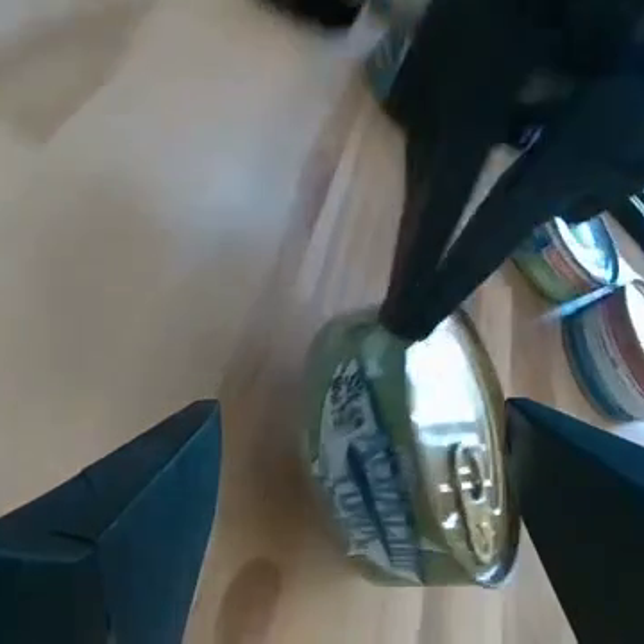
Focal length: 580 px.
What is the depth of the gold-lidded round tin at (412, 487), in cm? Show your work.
Physical span ~ 5.8 cm
Edge pixels: (412, 344), (412, 584)
Span in the image = 584 - 344 = 240 px
Depth = focal length * physical span / span in the image = 580 * 5.8 / 240 = 14.0 cm
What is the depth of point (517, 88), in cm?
14.0
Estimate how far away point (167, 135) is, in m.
0.208
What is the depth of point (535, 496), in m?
0.093
